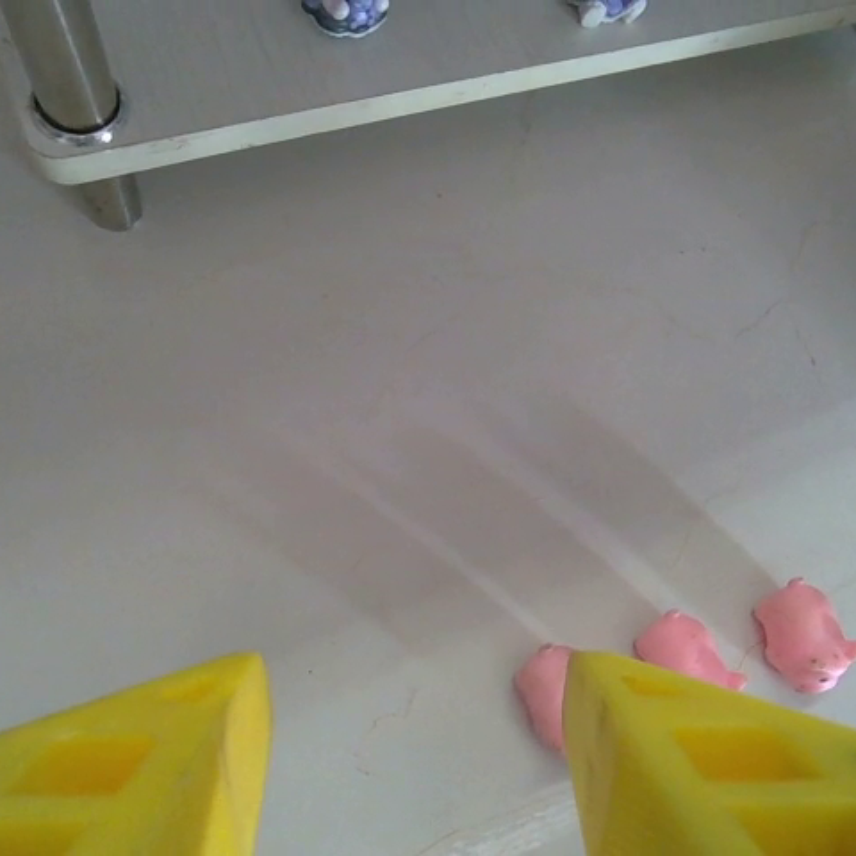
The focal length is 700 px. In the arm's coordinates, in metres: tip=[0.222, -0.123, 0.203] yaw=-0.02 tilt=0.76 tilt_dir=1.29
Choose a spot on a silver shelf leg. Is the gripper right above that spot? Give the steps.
Silver shelf leg: pixel (57, 40)
Going straight down, the gripper lands at: (302, 652)
Error right in the image ≈ -0.083 m
Error up in the image ≈ 0.169 m
Image right, in the arm's axes = (cos(yaw), sin(yaw)) = (cos(-0.02), sin(-0.02)) = (1.000, -0.020)
Image up, in the arm's axes = (-sin(yaw), cos(yaw)) = (0.020, 1.000)
Move = error right × image right + error up × image up = -0.083 × (1.000, -0.020) + 0.169 × (0.020, 1.000) = (-0.080, 0.171) m
Goal = tip + move = (0.222, -0.123) + (-0.080, 0.171) = (0.142, 0.048) m
Distance to move = √((-0.080)² + 0.171²) = 0.189 m
Lined up (within 0.02 m)? 0.189 ≥ 0.02, so no
